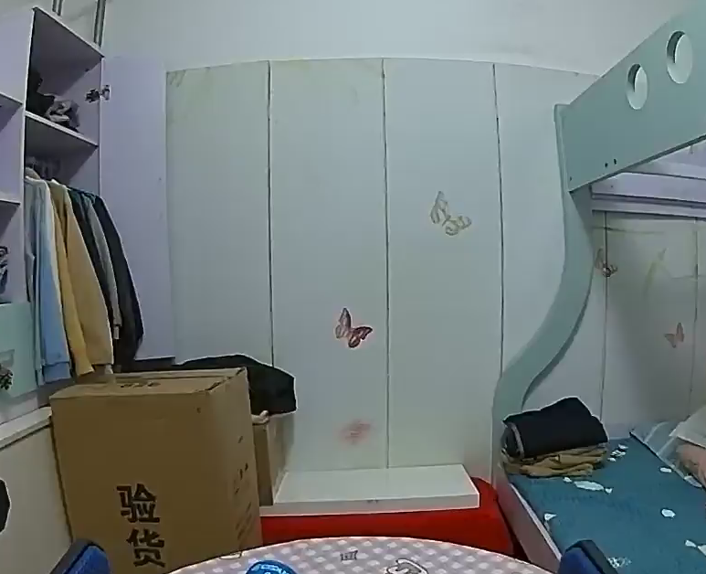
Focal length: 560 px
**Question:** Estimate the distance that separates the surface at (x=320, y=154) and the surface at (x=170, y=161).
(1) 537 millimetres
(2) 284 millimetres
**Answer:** (1)

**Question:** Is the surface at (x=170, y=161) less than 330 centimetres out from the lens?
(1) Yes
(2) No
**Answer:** (1)

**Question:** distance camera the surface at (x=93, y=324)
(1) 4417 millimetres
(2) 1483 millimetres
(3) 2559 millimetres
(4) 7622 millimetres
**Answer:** (2)

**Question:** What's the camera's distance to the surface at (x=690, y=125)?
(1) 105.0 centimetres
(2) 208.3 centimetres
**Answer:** (1)

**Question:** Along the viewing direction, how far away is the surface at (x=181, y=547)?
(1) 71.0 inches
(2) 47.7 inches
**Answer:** (2)

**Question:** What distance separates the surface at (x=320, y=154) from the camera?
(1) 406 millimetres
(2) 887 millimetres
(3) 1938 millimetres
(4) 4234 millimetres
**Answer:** (3)

